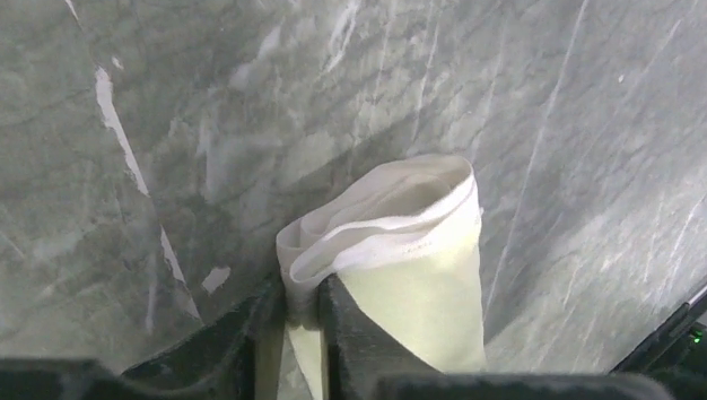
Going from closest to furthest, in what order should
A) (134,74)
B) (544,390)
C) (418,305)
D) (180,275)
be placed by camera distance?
(544,390)
(134,74)
(180,275)
(418,305)

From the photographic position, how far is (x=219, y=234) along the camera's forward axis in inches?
5.20

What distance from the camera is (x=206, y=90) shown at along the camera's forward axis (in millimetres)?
116

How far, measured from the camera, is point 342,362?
0.257 feet

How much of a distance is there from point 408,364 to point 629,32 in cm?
20.7

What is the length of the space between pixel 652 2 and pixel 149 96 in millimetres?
220

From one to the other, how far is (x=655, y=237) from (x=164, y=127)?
0.335 m

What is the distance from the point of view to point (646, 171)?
11.27 inches

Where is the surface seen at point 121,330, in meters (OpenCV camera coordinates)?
(-0.062, 0.035, 0.124)

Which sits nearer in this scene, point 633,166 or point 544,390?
point 544,390

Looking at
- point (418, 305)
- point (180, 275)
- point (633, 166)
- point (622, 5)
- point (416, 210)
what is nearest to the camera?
point (180, 275)

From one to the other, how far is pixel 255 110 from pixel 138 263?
50 millimetres

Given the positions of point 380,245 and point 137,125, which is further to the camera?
point 380,245

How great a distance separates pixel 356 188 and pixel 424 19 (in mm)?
54

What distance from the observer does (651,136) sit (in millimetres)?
273

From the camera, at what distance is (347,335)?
3.61 inches

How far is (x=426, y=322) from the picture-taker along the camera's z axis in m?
0.179

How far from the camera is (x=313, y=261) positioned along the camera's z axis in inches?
5.40

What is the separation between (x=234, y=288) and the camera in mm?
141

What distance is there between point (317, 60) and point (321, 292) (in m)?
0.062

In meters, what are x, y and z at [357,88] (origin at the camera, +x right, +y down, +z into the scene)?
(0.001, -0.032, 0.143)

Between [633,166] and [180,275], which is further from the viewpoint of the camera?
[633,166]

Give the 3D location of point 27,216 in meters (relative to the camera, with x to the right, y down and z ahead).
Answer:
(-0.071, 0.004, 0.101)
